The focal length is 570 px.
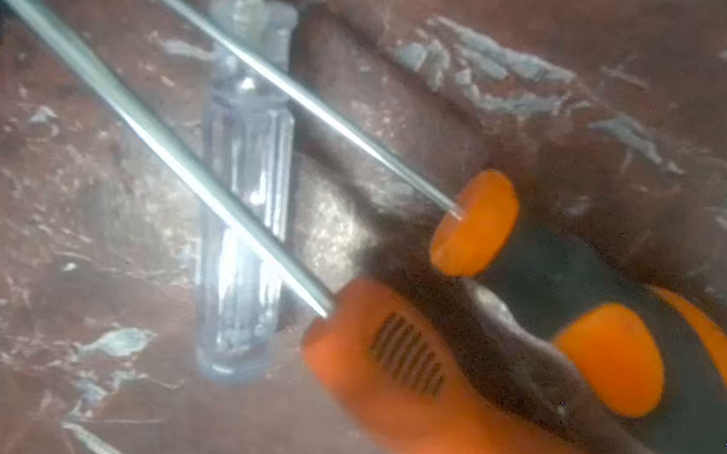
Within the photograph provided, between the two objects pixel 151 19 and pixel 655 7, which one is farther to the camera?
pixel 151 19

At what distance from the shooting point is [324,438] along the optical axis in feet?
0.49

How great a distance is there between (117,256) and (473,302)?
0.08 meters

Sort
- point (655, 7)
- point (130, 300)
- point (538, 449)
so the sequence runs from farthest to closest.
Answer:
1. point (130, 300)
2. point (538, 449)
3. point (655, 7)

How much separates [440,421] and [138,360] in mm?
83

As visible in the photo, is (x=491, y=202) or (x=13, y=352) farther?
(x=13, y=352)

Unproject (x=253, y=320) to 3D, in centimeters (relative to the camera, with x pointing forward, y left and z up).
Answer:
(12.6, 2.2, -1.8)

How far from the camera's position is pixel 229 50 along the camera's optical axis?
0.347 ft

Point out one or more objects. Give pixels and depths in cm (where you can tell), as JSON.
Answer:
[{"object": "orange-handled screwdriver", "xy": [461, 429], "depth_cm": 11.0}, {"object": "clear-handled", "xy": [253, 194]}]

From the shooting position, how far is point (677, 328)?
0.09 m

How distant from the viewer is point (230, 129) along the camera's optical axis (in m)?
0.11

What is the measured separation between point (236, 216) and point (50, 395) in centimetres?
9.0

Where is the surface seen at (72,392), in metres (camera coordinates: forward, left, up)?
(0.163, 0.074, -0.039)

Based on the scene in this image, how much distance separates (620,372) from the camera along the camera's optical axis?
95 mm

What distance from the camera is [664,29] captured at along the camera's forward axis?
94 millimetres

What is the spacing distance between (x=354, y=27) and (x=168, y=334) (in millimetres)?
85

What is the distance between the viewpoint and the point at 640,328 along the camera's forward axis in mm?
93

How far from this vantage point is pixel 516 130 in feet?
0.35
